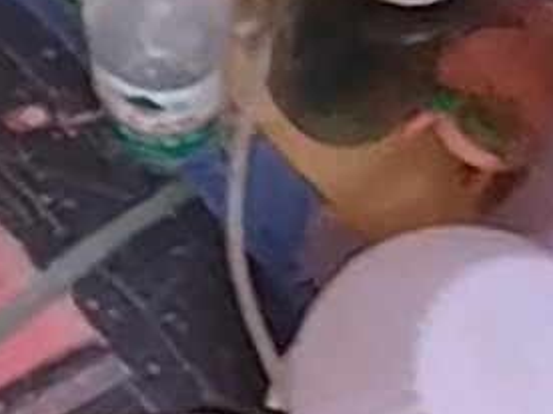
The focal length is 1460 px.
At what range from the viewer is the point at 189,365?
704 millimetres

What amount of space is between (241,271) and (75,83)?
12.9 centimetres

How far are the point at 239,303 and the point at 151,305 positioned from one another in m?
0.04

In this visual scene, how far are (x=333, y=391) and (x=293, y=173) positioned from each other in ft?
0.71

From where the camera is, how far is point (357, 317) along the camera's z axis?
0.54 m

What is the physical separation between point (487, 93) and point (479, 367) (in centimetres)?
24.7

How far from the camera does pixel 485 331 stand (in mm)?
490

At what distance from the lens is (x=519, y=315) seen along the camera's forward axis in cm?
49.2

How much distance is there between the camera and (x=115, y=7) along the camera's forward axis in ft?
2.02

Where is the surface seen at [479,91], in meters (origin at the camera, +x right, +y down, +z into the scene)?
(0.097, -0.056, 0.708)

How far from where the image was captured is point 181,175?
2.392ft

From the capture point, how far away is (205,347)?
0.71m

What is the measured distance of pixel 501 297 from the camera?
0.49 m

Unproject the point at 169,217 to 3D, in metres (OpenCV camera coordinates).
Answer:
(-0.053, 0.005, 0.725)

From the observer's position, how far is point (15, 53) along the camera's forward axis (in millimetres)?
738

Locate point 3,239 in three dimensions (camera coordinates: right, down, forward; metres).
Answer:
(-0.136, 0.016, 0.715)

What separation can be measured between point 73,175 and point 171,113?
110mm
